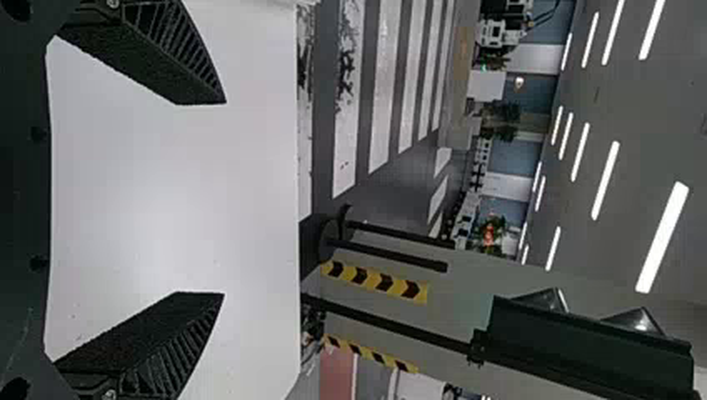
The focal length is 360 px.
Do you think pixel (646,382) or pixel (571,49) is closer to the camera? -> pixel (646,382)
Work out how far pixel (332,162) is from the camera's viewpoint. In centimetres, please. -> 256 cm
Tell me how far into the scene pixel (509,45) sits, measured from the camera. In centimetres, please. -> 870 cm
